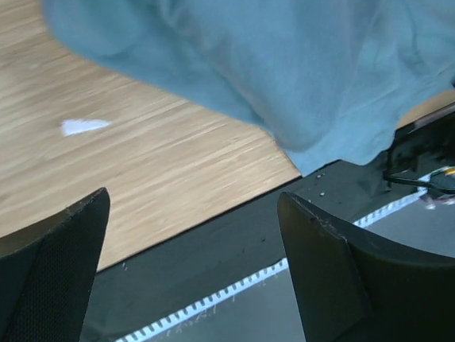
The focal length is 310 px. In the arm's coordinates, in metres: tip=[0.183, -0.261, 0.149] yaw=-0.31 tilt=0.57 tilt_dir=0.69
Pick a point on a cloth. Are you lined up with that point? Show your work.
Cloth: at (375, 40)
Spot straight below the gripper: (146, 122)
Error right in the picture: about 0.197 m
Error up in the picture: about 0.064 m
Picture right, in the arm's axes = (cos(yaw), sin(yaw)) = (cos(-0.31), sin(-0.31)) = (0.952, -0.305)
Picture up, in the arm's axes = (-sin(yaw), cos(yaw)) = (0.305, 0.952)
Move = error right * picture right + error up * picture up = 0.197 * (0.952, -0.305) + 0.064 * (0.305, 0.952) = (0.207, 0.001) m
Target = tip + move = (0.183, -0.261) + (0.207, 0.001) = (0.390, -0.260) m
Distance to move = sqrt(0.207^2 + 0.001^2) = 0.207 m
Lined up (within 0.02 m)? 0.207 >= 0.02, so no
